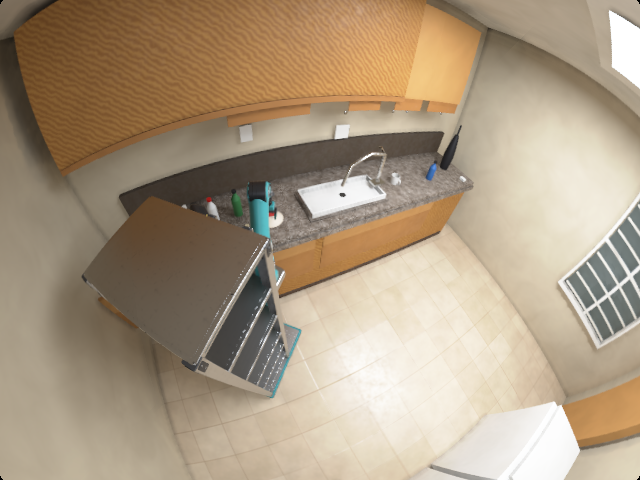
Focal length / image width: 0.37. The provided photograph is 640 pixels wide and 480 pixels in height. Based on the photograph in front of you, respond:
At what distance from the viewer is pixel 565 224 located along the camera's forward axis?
1523mm

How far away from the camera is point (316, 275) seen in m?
2.299

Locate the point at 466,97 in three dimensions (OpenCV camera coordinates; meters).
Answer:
(1.770, -1.722, 2.157)

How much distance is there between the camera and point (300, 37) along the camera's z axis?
924 mm

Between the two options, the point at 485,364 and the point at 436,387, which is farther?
the point at 485,364

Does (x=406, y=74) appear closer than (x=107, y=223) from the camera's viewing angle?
Yes

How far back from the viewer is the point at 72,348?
0.724m

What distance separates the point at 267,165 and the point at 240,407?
6.659 ft

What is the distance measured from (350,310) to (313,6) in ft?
7.881

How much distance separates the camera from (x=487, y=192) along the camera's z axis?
2.402m

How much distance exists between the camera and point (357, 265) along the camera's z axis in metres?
2.555

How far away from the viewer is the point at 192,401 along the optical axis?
1.546 metres

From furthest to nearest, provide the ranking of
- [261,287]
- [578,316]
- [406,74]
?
[578,316] → [406,74] → [261,287]

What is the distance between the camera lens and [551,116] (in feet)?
4.311

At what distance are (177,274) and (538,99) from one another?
3.053 metres

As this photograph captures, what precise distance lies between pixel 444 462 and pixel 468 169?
319.7cm

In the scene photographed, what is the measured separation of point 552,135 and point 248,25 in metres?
2.689

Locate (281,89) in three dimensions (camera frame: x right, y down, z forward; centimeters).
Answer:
(-21.1, -82.6, 112.5)

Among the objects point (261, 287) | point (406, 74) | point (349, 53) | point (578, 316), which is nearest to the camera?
point (261, 287)

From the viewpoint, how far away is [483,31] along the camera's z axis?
144.3 centimetres

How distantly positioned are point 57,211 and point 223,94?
134.5 cm

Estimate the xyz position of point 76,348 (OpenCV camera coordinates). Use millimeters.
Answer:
(-1406, 627, 760)

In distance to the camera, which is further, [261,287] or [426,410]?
[426,410]
